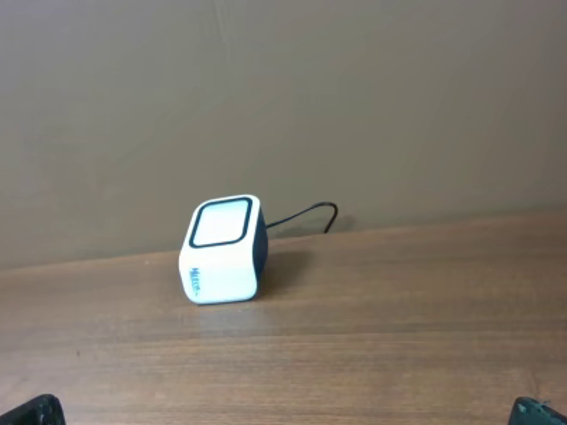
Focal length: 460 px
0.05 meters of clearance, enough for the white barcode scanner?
no
